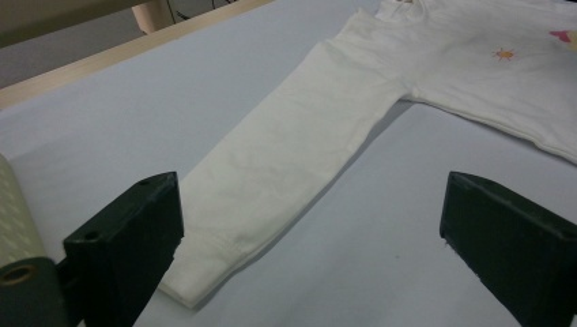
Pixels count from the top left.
Where along the depth axis is the sleeve seen at (286, 149), counting from the camera? 23.5 cm.
Report the depth value at point (132, 106). 28.5 cm.
Where along the depth axis is point (339, 153), counting from the camera? 22.9 cm.
Could you estimate how far point (302, 130) is from the camera? 24.8 cm.
camera to point (42, 205) distance pls 21.2 cm.
how far between the sleeve seen at (286, 149) and point (471, 180) 16.2 cm.
distance camera point (208, 109) 27.5 cm.
Kindly provide the distance between point (208, 109) and point (237, 279). 16.5 cm.
